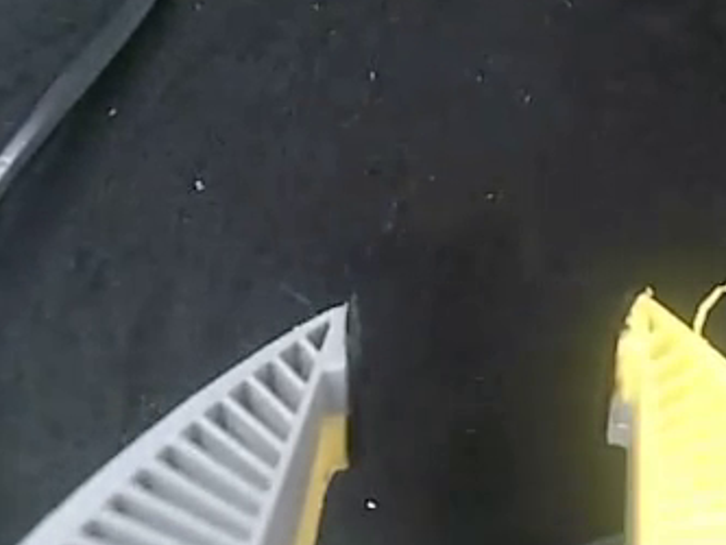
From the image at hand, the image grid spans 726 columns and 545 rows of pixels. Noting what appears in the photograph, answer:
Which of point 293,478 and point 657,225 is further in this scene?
point 657,225

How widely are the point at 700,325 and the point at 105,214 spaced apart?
0.10 m

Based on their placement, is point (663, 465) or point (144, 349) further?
point (144, 349)

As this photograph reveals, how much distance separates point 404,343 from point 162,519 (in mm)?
71

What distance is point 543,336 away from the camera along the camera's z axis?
164 mm

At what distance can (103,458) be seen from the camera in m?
0.16

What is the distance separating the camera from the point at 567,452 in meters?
0.16

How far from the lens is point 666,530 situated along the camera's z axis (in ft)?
0.29

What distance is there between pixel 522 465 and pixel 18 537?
77 mm

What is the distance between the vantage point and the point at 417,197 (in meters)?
0.17

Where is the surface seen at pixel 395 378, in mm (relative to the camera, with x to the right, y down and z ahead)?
(5, 17, 162)

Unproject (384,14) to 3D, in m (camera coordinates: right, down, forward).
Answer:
(0.004, -0.045, 0.170)

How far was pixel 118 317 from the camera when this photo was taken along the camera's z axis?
16.1cm

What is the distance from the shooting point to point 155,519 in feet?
0.32

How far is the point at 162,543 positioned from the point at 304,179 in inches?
3.21

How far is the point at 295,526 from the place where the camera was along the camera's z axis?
0.351 ft

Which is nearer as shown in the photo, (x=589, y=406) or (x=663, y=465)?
(x=663, y=465)

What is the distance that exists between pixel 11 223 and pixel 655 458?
0.11 meters

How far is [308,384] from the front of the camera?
0.12 meters

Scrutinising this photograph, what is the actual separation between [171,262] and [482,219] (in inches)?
2.02

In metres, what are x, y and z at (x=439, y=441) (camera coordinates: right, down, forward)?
(0.012, 0.027, 0.161)
